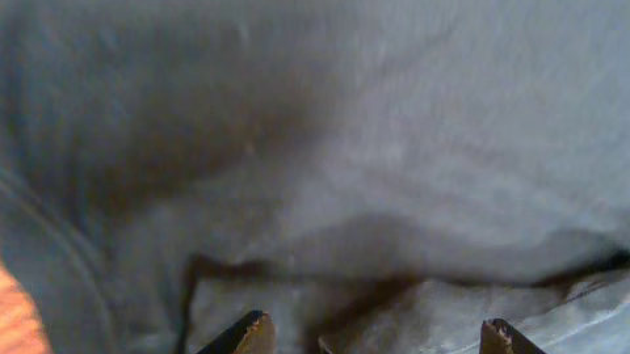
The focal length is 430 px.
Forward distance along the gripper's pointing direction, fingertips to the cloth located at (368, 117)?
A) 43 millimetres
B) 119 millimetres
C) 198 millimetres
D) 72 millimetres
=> D) 72 millimetres
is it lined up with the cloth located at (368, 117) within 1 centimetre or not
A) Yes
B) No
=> B) No
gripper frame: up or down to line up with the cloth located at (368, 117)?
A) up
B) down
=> A) up
